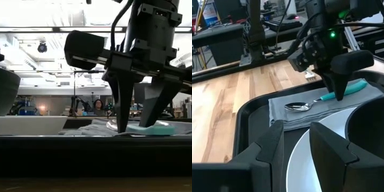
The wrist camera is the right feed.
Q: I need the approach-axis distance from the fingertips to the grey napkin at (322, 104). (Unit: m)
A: 0.248 meters
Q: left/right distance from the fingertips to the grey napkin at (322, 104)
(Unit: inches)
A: 3.1 inches right
